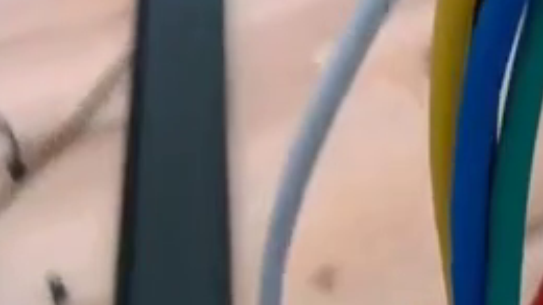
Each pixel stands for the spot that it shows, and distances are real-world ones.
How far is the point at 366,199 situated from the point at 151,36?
16.5cm

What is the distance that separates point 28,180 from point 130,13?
0.130m

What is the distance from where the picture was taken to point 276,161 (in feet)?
1.220

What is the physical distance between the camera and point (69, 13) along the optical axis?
0.445m

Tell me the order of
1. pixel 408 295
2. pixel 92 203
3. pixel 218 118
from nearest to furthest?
pixel 408 295 < pixel 92 203 < pixel 218 118

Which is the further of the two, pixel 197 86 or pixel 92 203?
pixel 197 86

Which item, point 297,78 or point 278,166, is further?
point 297,78

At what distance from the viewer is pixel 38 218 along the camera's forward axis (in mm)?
350

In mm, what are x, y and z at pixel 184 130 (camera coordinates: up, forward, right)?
(10, 383, -43)

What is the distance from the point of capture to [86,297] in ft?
1.057

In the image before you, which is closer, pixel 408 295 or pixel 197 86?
pixel 408 295

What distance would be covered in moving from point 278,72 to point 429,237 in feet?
0.455

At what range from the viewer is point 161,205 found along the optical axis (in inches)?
13.86

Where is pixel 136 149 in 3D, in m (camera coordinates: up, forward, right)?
(0.000, 0.374, -0.066)

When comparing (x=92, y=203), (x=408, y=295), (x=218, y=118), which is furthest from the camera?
(x=218, y=118)

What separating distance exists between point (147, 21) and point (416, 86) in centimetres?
16.3

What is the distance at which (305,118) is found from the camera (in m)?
0.384

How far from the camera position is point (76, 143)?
0.381m

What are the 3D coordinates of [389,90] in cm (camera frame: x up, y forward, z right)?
(3.7, 40.5, 7.1)

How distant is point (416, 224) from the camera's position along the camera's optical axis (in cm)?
34.4

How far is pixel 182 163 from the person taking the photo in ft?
1.210

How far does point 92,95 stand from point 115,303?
0.433ft

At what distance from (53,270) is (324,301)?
0.405ft
